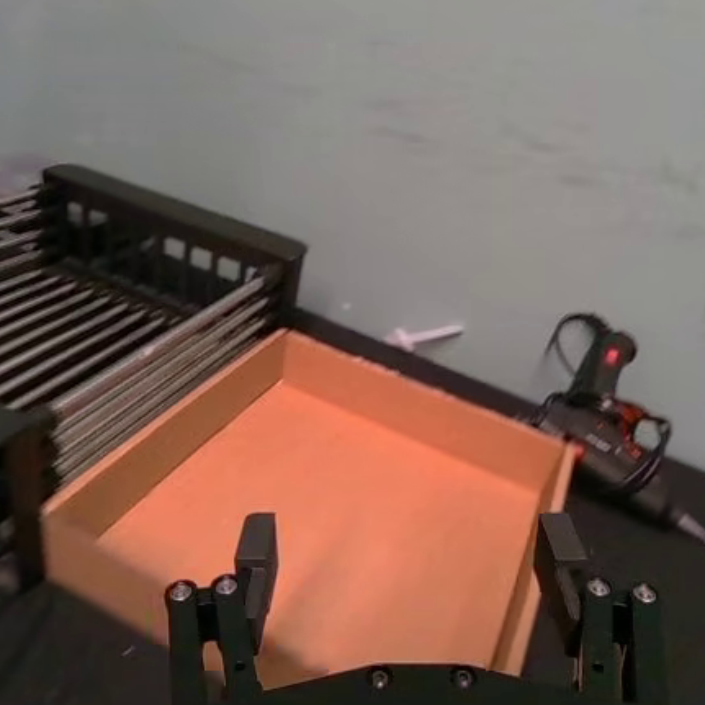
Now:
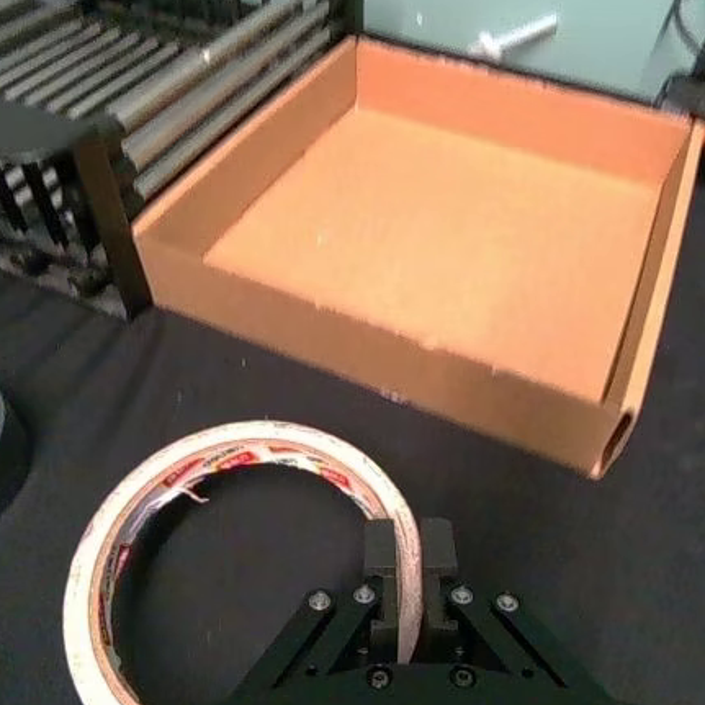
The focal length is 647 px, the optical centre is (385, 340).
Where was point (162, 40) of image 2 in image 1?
[112, 299]
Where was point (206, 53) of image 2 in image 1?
[148, 348]
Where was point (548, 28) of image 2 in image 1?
[454, 333]
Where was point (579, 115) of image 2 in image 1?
[472, 422]
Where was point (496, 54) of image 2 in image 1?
[408, 346]
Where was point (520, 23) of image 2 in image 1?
[431, 327]
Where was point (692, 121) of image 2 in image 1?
[566, 442]
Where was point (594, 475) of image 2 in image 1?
out of view
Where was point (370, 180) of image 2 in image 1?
[281, 461]
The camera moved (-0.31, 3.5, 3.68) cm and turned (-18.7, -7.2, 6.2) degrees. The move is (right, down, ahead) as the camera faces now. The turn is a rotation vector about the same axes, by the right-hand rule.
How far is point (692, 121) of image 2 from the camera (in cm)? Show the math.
Match in image 1: (566, 442)
Lens distortion: small
With the camera's turn undone = (566, 442) rotated by (18.7, 7.2, -6.2) degrees = (658, 203)
Disparity in y = 203 − 121 = 82 px
Pixels from centre = 203 − 340 = -137 px
Depth = (focal length × move down − pixels from centre × move ahead) ÷ disparity = (647 × 3.5 − (-137) × 3.68) ÷ 82 = (2264.5 − (-504.16)) ÷ 82 = 2768.66 ÷ 82 = 33.8 cm
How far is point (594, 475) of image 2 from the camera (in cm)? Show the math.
Match in image 1: out of view, so can't triangulate
Depth by eye ≈ 22.9 cm
